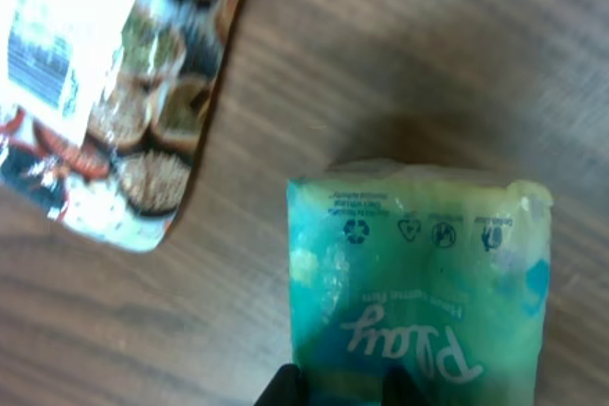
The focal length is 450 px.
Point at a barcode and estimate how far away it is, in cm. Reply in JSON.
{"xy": [39, 49], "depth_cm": 8.6}
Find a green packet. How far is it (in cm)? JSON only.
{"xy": [421, 239], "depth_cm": 8.0}
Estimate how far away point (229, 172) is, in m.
0.117
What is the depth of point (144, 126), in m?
0.098
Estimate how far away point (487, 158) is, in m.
0.102
